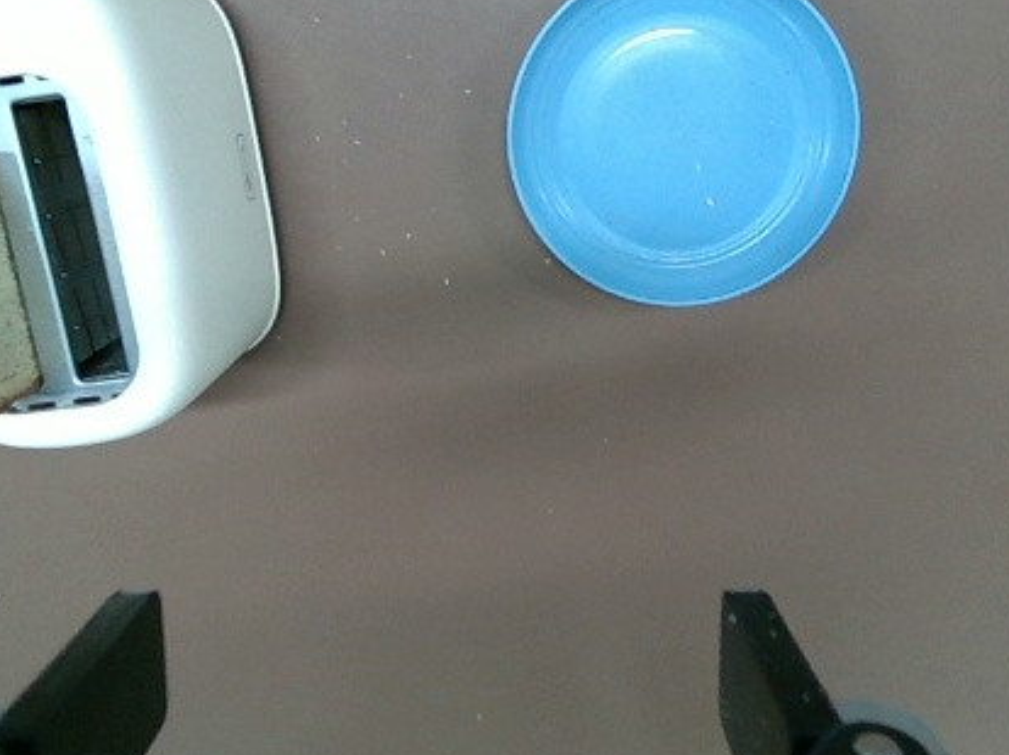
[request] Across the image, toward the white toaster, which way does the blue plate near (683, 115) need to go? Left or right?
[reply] left
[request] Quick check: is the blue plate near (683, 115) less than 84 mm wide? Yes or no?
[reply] No.
